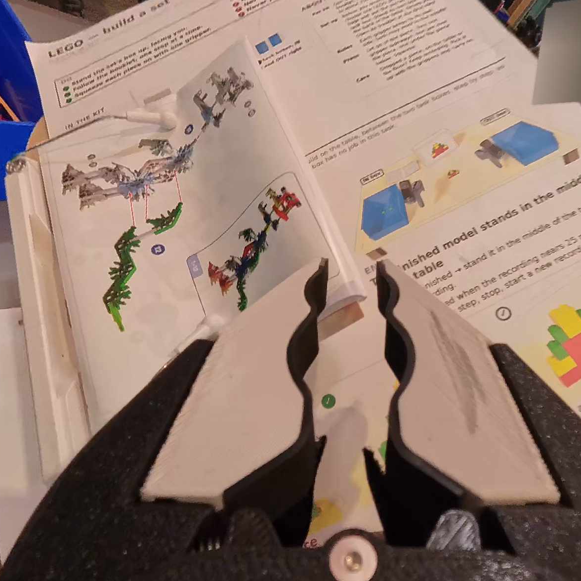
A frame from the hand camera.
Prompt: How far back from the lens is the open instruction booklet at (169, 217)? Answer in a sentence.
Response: I'd say 9.4 inches.

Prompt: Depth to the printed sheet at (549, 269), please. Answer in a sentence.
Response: I'd say 6.4 inches.

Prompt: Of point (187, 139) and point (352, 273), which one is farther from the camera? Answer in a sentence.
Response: Point (187, 139) is the more distant one.

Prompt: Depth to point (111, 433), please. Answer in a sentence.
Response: Its depth is about 3.1 inches.

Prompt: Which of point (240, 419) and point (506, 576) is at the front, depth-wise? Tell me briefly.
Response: Point (506, 576), it seems.

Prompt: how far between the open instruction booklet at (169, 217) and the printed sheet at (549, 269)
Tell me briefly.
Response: 7.9 inches

